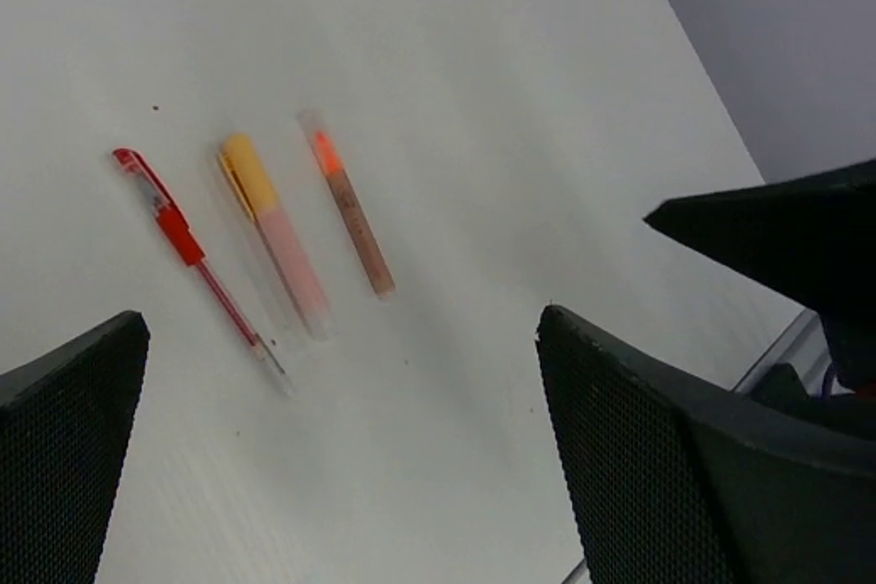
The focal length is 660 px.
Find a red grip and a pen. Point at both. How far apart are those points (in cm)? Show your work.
Red grip: pixel (173, 225), depth ≈ 32.7 cm
Pen: pixel (243, 169), depth ≈ 34.3 cm
Difference in the image plane ≈ 4.4 cm
Depth difference = 34.3 − 32.7 = 1.6 cm
Total distance = √(difference in the image plane² + depth difference²) = √(4.4² + 1.6²) = 4.7 cm
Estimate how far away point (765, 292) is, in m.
0.598
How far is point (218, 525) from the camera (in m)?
0.302
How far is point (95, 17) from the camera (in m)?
0.346
